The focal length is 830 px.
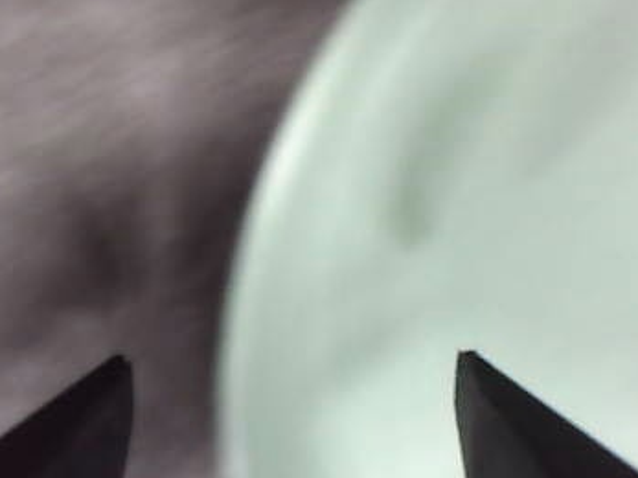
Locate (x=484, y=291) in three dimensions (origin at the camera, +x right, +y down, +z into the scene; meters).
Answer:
(0.029, 0.009, 0.148)

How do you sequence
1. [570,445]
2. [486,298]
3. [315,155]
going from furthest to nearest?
[486,298] → [315,155] → [570,445]

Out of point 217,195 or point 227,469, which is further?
point 227,469

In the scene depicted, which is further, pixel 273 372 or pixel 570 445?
pixel 273 372

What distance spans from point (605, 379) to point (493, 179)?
0.053 metres

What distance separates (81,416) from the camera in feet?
0.340

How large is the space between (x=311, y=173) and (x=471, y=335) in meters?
0.045

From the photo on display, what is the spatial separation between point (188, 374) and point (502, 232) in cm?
5.9

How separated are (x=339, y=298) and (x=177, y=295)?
2.7 centimetres

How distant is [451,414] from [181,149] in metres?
0.072

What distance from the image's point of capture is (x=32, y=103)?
0.380 feet

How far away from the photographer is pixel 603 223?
151 mm

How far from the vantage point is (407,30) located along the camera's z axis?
4.86 inches

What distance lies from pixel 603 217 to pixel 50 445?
102mm

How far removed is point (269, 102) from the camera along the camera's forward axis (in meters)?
0.125

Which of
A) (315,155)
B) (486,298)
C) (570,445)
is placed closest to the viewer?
(570,445)

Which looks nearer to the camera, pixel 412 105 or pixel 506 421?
pixel 506 421

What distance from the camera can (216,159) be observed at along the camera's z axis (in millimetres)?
127

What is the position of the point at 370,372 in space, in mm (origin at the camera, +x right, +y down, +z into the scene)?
(9, 23, 148)

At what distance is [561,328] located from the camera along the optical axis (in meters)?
0.158

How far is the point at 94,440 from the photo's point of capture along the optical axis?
10.3 centimetres

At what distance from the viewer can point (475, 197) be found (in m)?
0.140

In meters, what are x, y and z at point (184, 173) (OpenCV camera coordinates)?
(-0.021, -0.010, 0.126)
